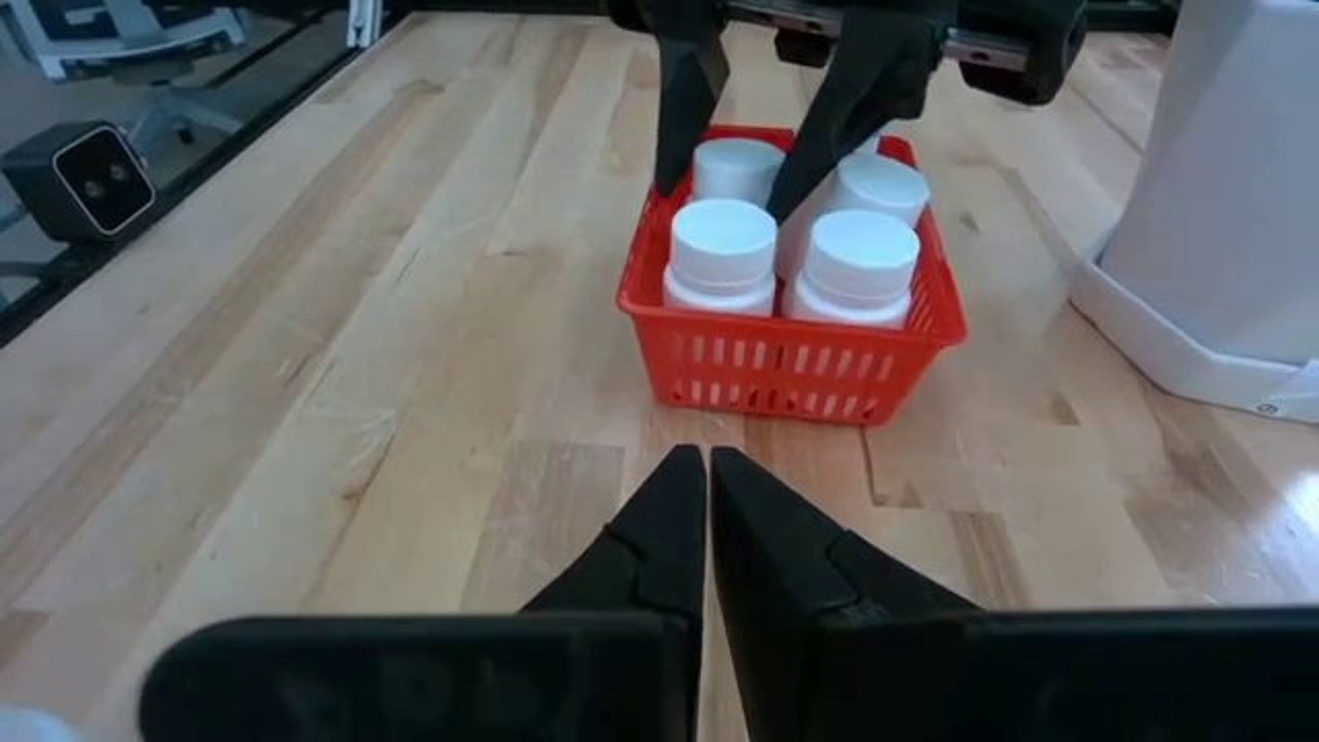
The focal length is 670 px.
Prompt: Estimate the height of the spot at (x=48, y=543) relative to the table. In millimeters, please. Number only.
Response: 0

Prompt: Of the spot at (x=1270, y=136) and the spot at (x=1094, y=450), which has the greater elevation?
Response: spot at (x=1270, y=136)

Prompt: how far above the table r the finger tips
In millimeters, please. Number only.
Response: 103

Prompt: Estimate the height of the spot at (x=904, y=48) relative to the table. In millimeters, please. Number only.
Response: 121

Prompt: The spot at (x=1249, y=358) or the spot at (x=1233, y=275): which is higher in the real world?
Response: spot at (x=1233, y=275)

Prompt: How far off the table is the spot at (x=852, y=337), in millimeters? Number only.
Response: 52

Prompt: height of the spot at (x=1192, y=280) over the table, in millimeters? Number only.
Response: 44

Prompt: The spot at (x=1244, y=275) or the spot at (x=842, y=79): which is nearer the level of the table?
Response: spot at (x=1244, y=275)

